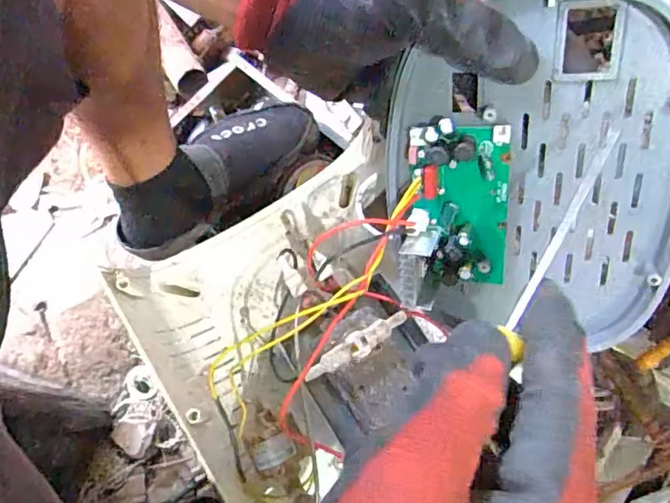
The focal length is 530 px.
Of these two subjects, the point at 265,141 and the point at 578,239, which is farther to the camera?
the point at 265,141

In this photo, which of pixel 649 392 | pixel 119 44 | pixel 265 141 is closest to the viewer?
pixel 649 392

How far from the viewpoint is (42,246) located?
0.78 meters

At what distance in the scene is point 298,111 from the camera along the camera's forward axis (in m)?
0.69

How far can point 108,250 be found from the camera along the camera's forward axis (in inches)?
30.33

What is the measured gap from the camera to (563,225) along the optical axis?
0.28 metres

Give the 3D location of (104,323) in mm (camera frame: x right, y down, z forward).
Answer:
(-318, 99, 739)

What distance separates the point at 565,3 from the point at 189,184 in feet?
1.52

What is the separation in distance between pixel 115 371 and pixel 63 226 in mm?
230

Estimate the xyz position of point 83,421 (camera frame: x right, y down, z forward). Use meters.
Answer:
(-0.326, 0.220, 0.695)

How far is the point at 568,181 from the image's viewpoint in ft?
0.88

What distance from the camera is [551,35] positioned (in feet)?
0.79

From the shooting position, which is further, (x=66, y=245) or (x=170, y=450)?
(x=66, y=245)

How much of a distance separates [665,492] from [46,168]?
2.779 feet

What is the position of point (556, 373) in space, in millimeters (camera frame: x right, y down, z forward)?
(74, 40, 175)

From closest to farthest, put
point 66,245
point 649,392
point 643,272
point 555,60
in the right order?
1. point 555,60
2. point 643,272
3. point 649,392
4. point 66,245

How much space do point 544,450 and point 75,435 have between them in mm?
682

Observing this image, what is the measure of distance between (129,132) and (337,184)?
0.761ft

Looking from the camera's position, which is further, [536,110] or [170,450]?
[170,450]

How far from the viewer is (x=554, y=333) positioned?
0.19 m

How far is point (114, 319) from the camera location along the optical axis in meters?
0.74

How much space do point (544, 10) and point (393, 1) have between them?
72mm

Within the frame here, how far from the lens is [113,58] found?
44.1cm
